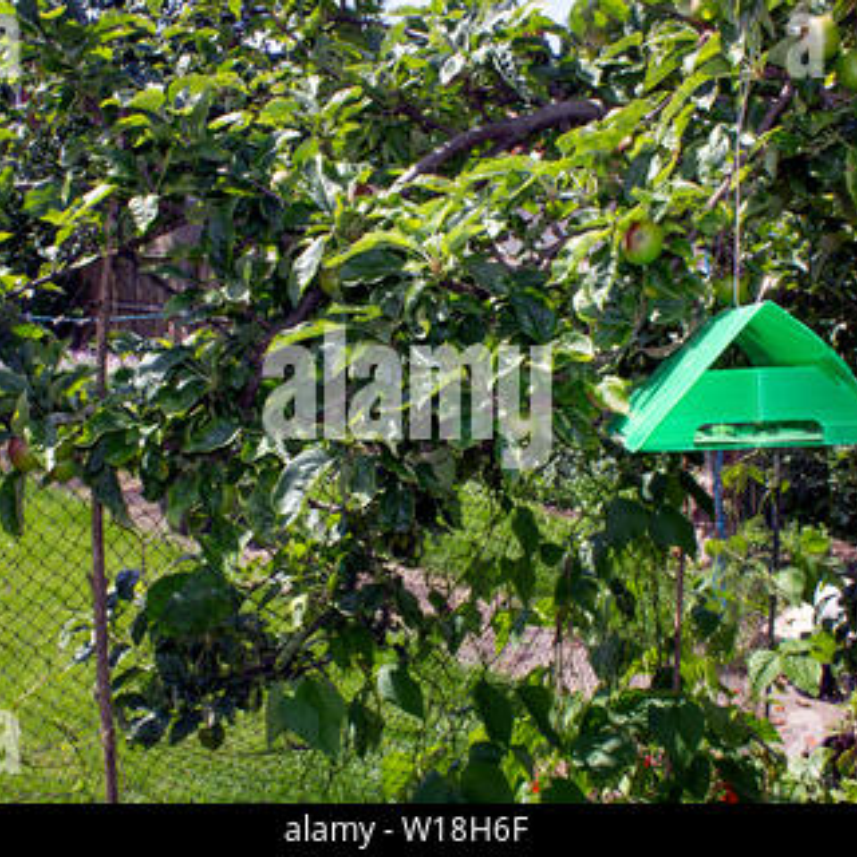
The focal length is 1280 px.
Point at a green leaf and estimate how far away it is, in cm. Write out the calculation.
Location: (188, 603)
Edges: (145, 614), (234, 593)
Apparent span = √((234 − 145)² + (614 − 593)²) = 91 px
Physical span ≈ 13.5 cm
Distance = focal length × physical span ÷ apparent span = 1280 × 13.5 ÷ 91 = 189.9 cm
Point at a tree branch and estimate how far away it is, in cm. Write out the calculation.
Location: (510, 132)
Edges: (400, 180), (603, 105)
Apparent span = √((603 − 400)² + (180 − 105)²) = 216 px
Physical span ≈ 37.0 cm
Distance = focal length × physical span ÷ apparent span = 1280 × 37.0 ÷ 216 = 219.3 cm
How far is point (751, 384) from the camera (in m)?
1.632
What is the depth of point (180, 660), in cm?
219.8
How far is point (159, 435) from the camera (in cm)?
183.4
